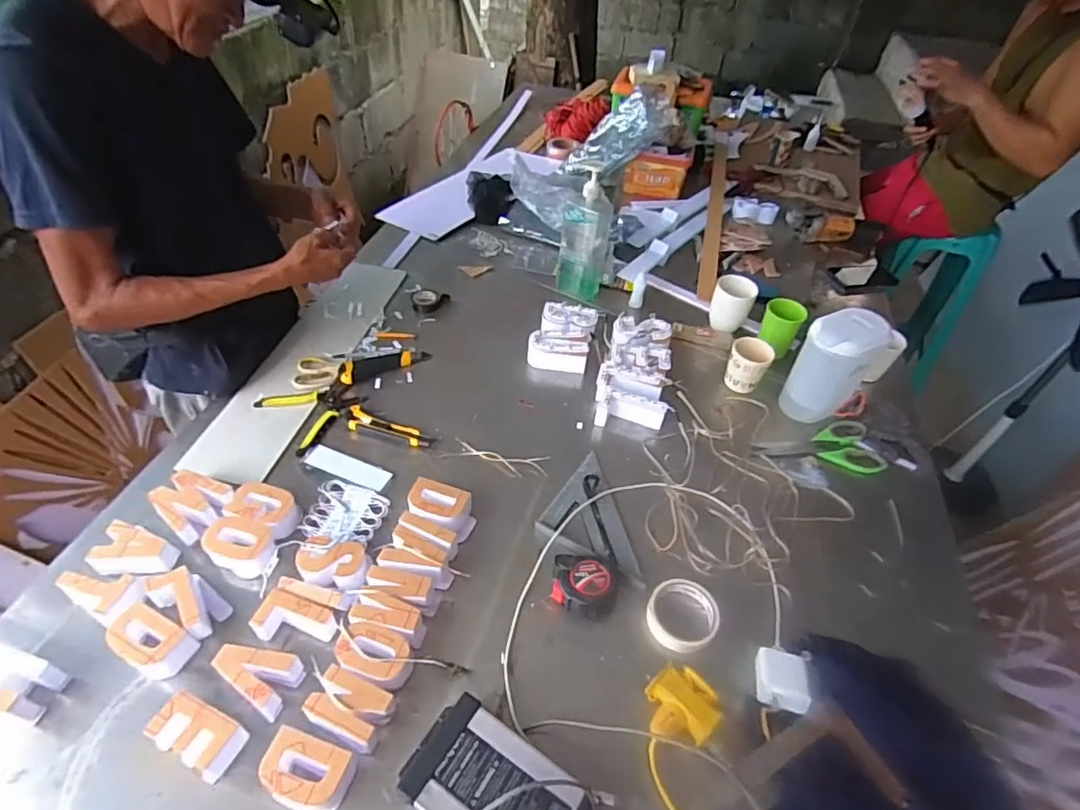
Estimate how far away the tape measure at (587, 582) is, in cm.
74.9
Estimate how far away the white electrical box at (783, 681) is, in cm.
67.0
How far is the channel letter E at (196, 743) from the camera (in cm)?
60.1
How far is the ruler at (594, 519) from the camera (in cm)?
83.6
